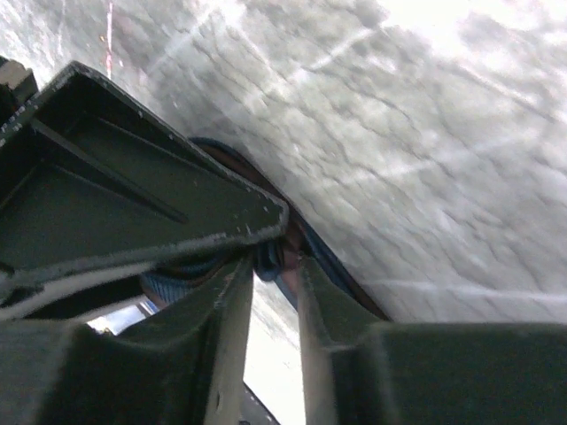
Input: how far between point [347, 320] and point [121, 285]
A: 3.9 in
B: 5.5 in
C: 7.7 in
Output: A
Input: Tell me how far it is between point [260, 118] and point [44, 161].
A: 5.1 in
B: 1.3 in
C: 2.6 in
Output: C
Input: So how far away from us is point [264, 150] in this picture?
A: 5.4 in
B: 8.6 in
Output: A
